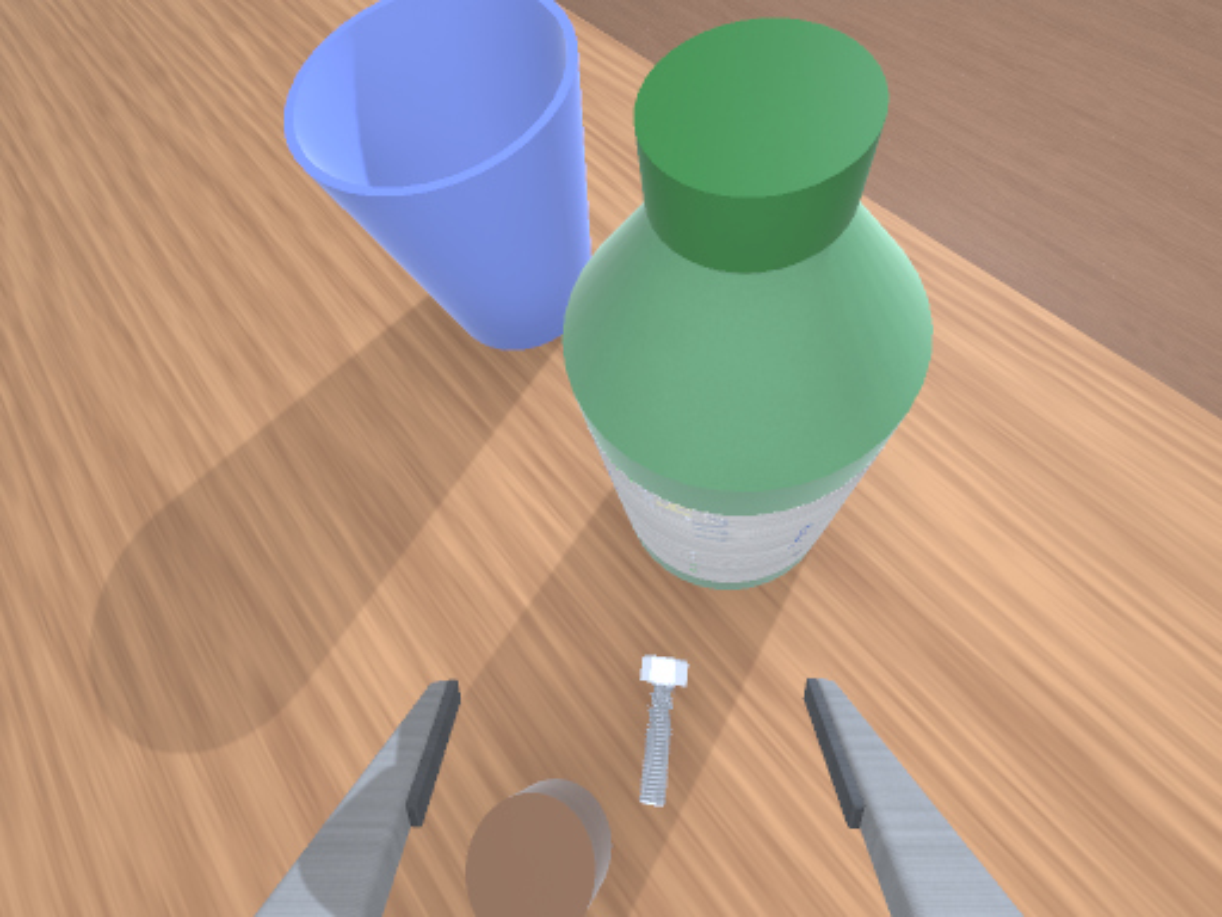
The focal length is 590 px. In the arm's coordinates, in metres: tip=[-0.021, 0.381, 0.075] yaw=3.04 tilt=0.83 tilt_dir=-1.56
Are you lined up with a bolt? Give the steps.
Bolt: at (659, 724)
Spot straight below the gripper: (652, 689)
Error right in the image ~ 0.003 m
Error up in the image ~ -0.010 m
Image right, in the arm's axes = (cos(yaw), sin(yaw)) = (cos(3.04), sin(3.04)) = (-0.995, 0.101)
Image up, in the arm's axes = (-sin(yaw), cos(yaw)) = (-0.101, -0.995)
Move = error right * image right + error up * image up = 0.003 * (-0.995, 0.101) + (-0.010) * (-0.101, -0.995) = (-0.002, 0.010) m
Goal = tip + move = (-0.021, 0.381) + (-0.002, 0.010) = (-0.023, 0.391) m
Length of the move = sqrt((-0.002)**2 + 0.010**2) = 0.010 m
Lined up (within 0.02 m)? 0.010 < 0.02, so yes
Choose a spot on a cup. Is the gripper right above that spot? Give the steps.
Cup: at (442, 120)
Spot straight below the gripper: (652, 689)
Error right in the image ~ -0.067 m
Error up in the image ~ 0.193 m
Image right, in the arm's axes = (cos(yaw), sin(yaw)) = (cos(3.04), sin(3.04)) = (-0.995, 0.101)
Image up, in the arm's axes = (-sin(yaw), cos(yaw)) = (-0.101, -0.995)
Move = error right * image right + error up * image up = -0.067 * (-0.995, 0.101) + 0.193 * (-0.101, -0.995) = (0.047, -0.199) m
Goal = tip + move = (-0.021, 0.381) + (0.047, -0.199) = (0.026, 0.182) m
Length of the move = sqrt(0.047**2 + (-0.199)**2) = 0.204 m
Lined up (within 0.02 m)? 0.204 >= 0.02, so no
